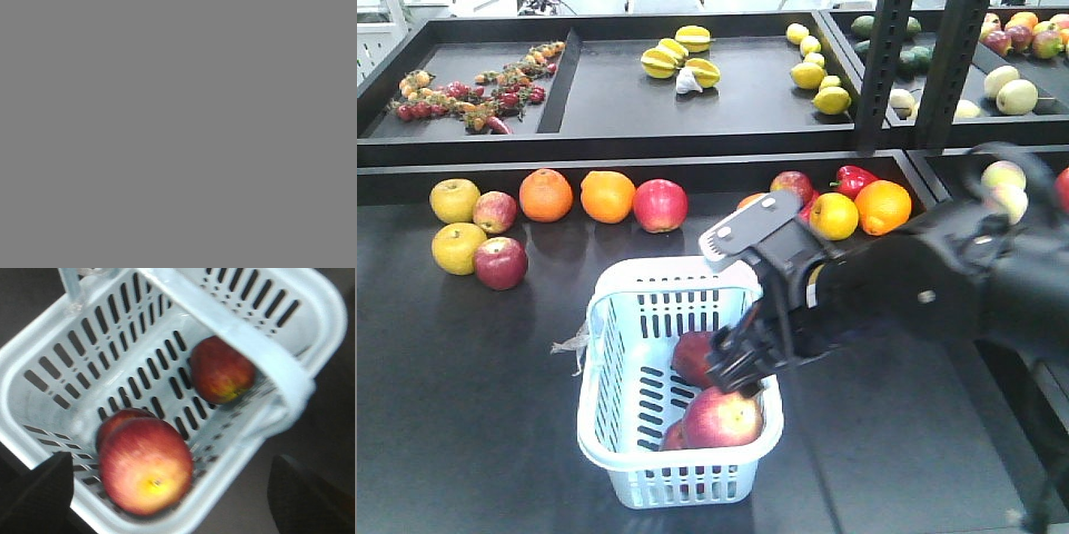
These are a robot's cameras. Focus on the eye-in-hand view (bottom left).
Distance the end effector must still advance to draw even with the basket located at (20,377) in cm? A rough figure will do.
12
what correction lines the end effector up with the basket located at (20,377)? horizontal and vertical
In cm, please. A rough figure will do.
12 left, then 0 up
